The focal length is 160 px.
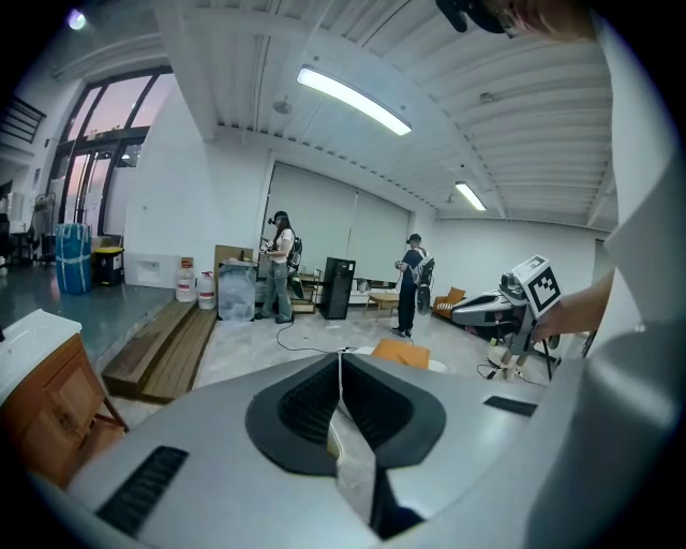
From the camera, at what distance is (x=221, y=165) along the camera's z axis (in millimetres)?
1930

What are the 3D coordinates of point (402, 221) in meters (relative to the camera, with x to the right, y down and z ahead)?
(1.636, -1.452, 4.038)

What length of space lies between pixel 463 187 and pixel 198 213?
4.13 meters

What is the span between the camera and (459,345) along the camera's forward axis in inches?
91.89

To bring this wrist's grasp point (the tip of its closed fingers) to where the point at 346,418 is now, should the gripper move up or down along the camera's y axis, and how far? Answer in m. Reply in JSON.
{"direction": "down", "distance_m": 1.010}

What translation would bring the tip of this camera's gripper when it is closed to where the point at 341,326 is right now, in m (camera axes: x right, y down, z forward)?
(-0.001, 0.770, 2.449)

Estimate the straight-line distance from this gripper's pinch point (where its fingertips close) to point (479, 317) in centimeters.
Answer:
24.9

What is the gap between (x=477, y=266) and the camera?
11.361 ft

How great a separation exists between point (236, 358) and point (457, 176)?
4.24m

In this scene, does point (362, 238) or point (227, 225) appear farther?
point (362, 238)

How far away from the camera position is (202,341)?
4.185 feet

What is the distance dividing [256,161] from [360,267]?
115.12 inches

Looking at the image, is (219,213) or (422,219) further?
(422,219)

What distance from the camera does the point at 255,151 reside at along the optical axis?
212.9cm

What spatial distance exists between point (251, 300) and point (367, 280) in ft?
8.57

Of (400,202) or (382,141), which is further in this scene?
(400,202)

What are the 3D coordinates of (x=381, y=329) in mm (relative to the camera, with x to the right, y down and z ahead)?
(690, 930, 2670)

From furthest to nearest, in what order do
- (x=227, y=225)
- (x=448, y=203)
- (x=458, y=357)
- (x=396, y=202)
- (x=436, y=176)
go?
(x=396, y=202), (x=448, y=203), (x=436, y=176), (x=227, y=225), (x=458, y=357)

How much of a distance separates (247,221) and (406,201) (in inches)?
143.61

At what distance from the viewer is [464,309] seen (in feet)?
0.80

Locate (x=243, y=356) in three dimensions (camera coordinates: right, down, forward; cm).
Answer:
(-98.3, 81.9, 140.1)

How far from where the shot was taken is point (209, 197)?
1.96 metres

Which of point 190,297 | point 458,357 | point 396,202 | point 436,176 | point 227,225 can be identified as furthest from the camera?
point 396,202

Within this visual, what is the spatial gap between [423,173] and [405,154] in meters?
0.67

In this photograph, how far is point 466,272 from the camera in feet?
12.09

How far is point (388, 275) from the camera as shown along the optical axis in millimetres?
4117

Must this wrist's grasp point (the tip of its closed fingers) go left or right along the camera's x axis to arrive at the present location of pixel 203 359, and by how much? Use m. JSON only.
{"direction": "left", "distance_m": 1.319}
